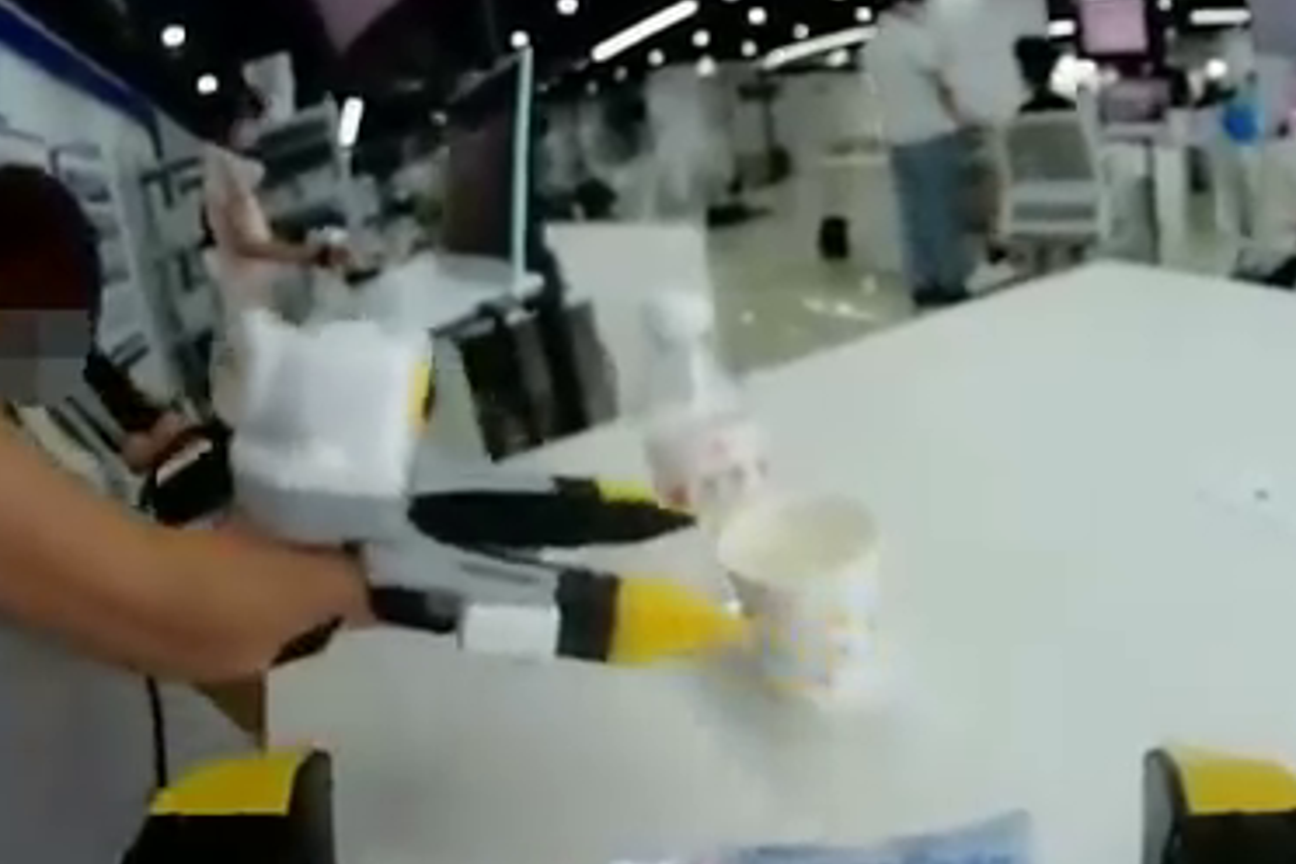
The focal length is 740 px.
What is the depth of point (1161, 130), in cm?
280.2
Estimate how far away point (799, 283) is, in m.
4.693
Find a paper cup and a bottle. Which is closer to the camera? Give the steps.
Paper cup: at (796, 555), depth ≈ 32.4 cm
Bottle: at (702, 437), depth ≈ 36.0 cm
Depths: 32.4 < 36.0
Answer: paper cup
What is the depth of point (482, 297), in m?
0.718
